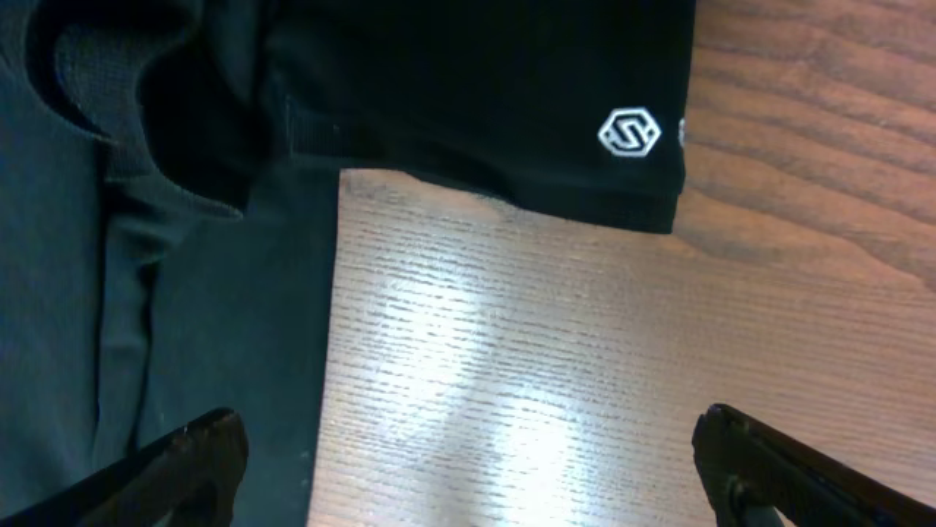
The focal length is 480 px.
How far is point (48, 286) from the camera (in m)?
0.17
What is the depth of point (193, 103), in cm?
12.6
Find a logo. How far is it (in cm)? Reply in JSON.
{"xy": [629, 133], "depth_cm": 15.9}
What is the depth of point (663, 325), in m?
0.19
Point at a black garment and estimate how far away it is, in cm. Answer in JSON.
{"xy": [193, 109], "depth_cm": 12.6}
